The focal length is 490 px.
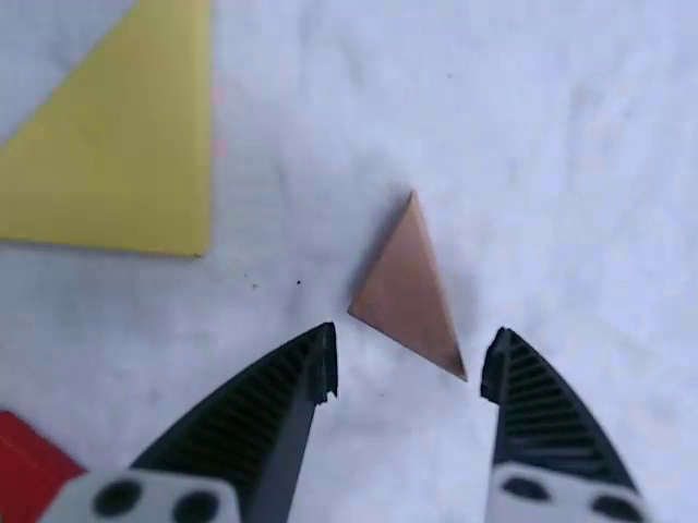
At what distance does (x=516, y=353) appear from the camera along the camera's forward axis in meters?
0.112

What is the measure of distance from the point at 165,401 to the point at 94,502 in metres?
0.091

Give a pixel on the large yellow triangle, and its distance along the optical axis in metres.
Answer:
(132,151), 0.129 metres

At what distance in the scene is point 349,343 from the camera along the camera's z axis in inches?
5.95

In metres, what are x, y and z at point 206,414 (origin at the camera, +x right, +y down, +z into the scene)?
(-0.026, 0.030, 0.094)

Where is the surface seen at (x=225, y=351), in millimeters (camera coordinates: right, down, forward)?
(-36, 30, 153)

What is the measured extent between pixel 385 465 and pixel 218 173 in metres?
0.109

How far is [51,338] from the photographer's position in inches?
6.03

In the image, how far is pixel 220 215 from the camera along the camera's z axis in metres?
0.139

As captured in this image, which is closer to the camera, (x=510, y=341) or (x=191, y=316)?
(x=510, y=341)

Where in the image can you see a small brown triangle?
[406, 290]

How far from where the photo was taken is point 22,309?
0.150 metres

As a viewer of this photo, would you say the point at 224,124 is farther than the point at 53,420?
No

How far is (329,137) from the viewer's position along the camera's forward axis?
0.432 feet

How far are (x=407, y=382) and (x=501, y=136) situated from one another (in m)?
0.079

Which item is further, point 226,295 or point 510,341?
point 226,295

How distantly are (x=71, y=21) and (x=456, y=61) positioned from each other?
9.6 centimetres

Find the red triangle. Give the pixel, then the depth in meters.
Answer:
(23, 469), 0.149 meters

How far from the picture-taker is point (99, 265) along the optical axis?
0.474 feet

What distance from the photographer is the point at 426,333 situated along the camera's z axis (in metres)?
0.137

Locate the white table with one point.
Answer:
(567,130)
